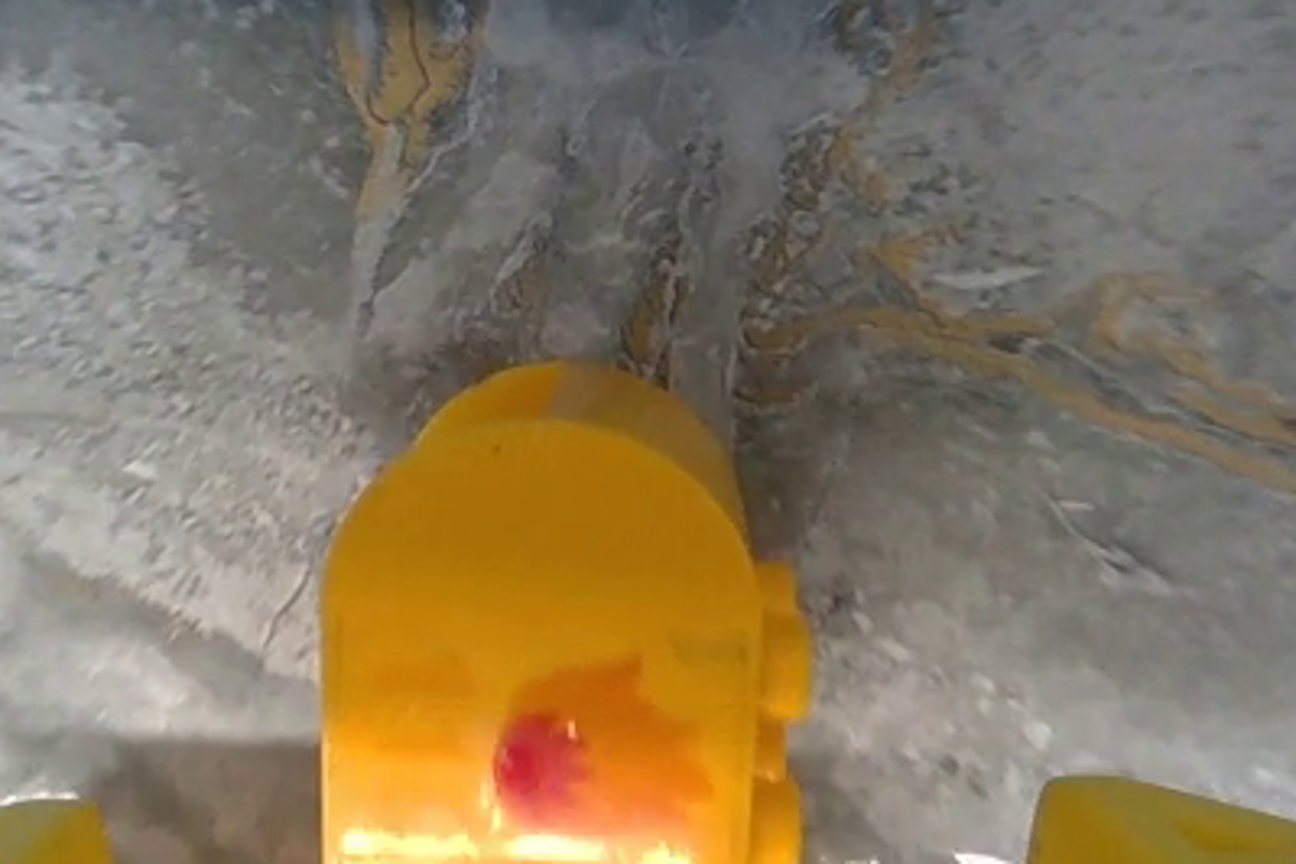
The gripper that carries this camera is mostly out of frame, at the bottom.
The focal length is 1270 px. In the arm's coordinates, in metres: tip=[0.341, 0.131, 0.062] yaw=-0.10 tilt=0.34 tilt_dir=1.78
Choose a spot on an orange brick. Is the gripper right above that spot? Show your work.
Orange brick: pixel (550, 722)
Going straight down, the gripper lands at: (589, 760)
Error right in the image ≈ -0.003 m
Error up in the image ≈ 0.004 m
Image right, in the arm's axes = (cos(yaw), sin(yaw)) = (cos(-0.10), sin(-0.10)) = (0.995, -0.100)
Image up, in the arm's axes = (-sin(yaw), cos(yaw)) = (0.100, 0.995)
Move = error right × image right + error up × image up = -0.003 × (0.995, -0.100) + 0.004 × (0.100, 0.995) = (-0.003, 0.004) m
Goal = tip + move = (0.341, 0.131) + (-0.003, 0.004) = (0.338, 0.135) m
Length of the move = √((-0.003)² + 0.004²) = 0.005 m
Lined up (within 0.02 m)? 0.005 < 0.02, so yes
